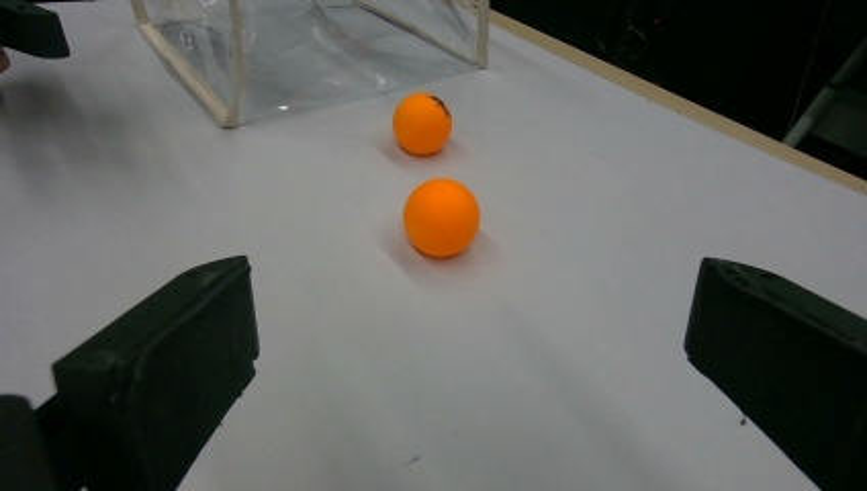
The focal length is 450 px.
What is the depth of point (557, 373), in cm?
19.4
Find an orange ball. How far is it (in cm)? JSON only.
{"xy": [440, 209], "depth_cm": 21.6}
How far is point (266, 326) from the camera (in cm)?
19.5
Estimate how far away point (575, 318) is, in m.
0.217
